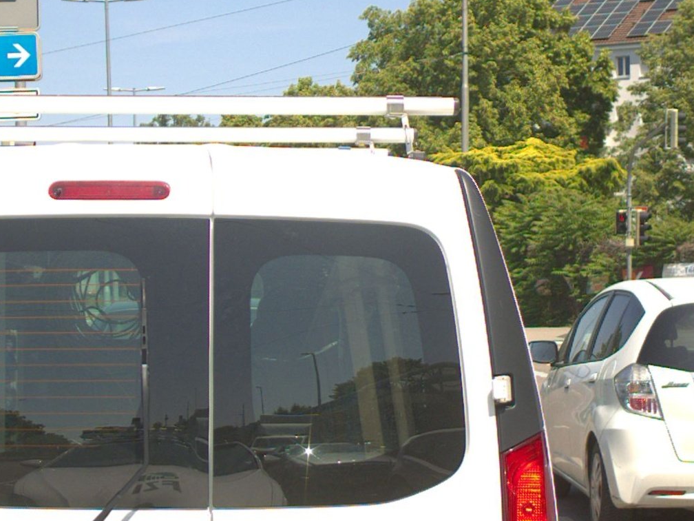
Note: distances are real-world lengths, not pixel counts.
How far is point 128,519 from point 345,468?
85cm

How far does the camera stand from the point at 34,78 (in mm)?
26181

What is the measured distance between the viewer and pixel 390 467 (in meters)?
4.68

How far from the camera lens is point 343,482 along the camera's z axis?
14.5 ft

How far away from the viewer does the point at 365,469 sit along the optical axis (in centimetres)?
499

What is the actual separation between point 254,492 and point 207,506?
3.6 inches

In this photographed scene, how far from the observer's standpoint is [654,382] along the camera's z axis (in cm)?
1299

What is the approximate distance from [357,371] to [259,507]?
0.62m

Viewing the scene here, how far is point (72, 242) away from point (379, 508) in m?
0.76

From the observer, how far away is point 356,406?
4.91 meters

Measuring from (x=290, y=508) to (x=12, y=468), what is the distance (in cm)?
54

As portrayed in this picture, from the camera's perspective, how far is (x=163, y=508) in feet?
14.3

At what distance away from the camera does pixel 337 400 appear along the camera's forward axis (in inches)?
211

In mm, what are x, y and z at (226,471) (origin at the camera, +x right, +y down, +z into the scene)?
(-226, 392, 4414)

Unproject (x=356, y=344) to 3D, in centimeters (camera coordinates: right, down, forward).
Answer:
(2, 17, 487)

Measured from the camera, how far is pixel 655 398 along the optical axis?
12995mm

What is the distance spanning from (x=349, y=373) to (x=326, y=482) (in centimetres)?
79

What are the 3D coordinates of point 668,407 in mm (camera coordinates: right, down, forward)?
(1772, 804, 13087)
